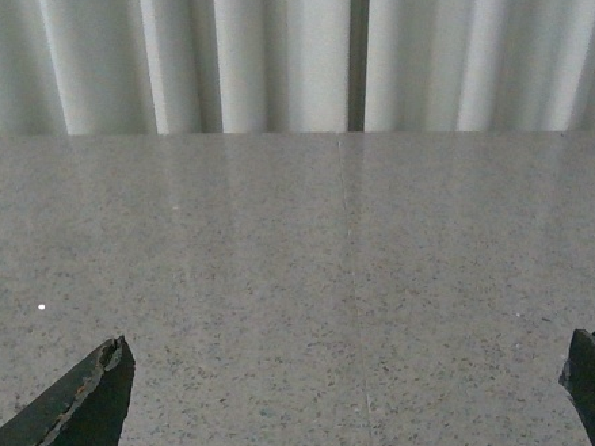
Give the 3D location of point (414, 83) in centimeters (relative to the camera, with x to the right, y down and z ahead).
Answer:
(14.6, -17.5, 68.0)

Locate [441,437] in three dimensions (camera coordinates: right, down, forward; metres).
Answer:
(0.074, 0.111, 0.277)

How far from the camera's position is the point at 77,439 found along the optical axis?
0.078 metres

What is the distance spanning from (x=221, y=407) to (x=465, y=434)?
0.130m

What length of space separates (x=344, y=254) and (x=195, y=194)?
0.174m

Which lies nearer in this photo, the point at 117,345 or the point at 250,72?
the point at 117,345

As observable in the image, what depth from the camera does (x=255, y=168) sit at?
1.906 ft

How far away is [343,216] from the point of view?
48.5cm

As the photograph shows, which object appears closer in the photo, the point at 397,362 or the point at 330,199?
the point at 397,362

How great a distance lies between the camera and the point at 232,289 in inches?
15.38

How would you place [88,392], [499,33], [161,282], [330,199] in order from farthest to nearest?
[499,33]
[330,199]
[161,282]
[88,392]

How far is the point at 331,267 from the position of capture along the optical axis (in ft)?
1.362

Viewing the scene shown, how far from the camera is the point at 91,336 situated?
0.345 metres

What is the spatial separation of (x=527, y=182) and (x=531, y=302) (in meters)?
0.208

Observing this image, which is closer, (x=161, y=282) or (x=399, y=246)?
(x=161, y=282)

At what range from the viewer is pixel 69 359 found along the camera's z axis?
326 mm

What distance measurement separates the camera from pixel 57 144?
648 mm

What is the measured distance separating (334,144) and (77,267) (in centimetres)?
33.5

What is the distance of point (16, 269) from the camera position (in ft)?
1.353

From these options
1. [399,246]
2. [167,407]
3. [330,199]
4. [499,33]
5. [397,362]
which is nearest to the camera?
[167,407]

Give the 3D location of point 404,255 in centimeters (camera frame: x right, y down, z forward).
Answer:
(8.4, 2.6, 42.8)

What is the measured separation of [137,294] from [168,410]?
0.113 m

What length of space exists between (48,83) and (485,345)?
2.037ft
